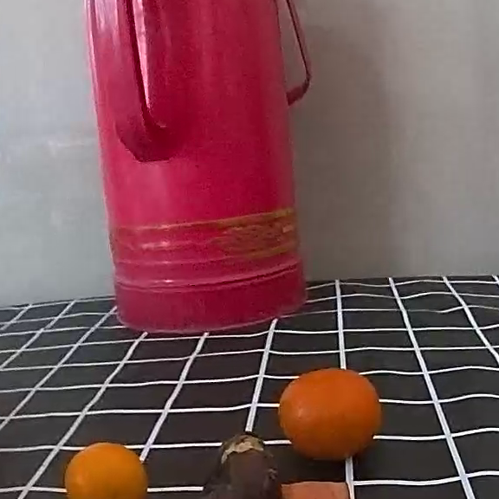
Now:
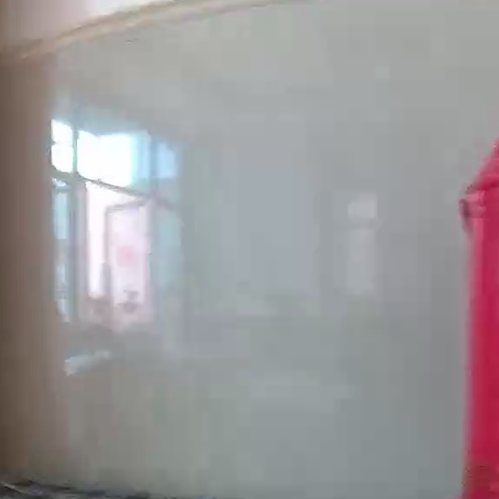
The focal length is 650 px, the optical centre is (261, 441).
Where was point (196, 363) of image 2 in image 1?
out of view
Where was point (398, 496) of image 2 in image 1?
[84, 279]
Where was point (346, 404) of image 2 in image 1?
[21, 200]
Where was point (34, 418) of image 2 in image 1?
out of view
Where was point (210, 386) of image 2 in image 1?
out of view
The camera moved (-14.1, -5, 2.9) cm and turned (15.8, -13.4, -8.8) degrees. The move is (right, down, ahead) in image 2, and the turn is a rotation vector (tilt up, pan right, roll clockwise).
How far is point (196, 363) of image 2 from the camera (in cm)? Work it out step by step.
Same point in image 1: out of view, so can't triangulate
Estimated depth ≈ 64.9 cm
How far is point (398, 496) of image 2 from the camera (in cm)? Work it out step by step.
Same point in image 1: (84, 279)
Lens distortion: too large to triangulate
Estimated depth ≈ 59.7 cm
